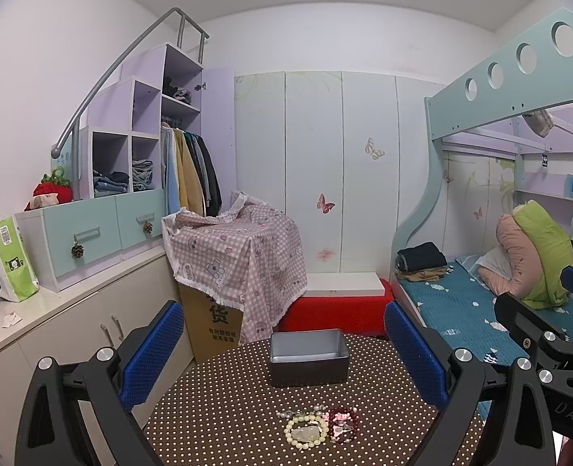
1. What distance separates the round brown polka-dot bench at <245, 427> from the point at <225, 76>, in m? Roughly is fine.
Straight-line distance, the round brown polka-dot bench at <245, 427> to the point at <225, 76>: 2.0 metres.
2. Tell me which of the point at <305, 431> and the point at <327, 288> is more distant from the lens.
For the point at <305, 431> versus the point at <327, 288>, the deeper object is the point at <327, 288>.
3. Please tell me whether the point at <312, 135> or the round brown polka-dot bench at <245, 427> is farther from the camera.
Of the pair the point at <312, 135> and the round brown polka-dot bench at <245, 427>, the one farther out is the point at <312, 135>.
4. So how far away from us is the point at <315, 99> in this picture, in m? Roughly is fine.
The picture puts the point at <315, 99> at a depth of 1.6 metres.
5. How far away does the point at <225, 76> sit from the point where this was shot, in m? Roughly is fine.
The range from the camera to the point at <225, 76> is 1.5 metres.
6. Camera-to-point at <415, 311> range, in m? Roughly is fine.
From the look of it, the point at <415, 311> is 1.2 metres from the camera.
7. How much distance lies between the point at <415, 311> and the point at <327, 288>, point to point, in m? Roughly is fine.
The vector from the point at <415, 311> to the point at <327, 288> has a length of 0.6 metres.
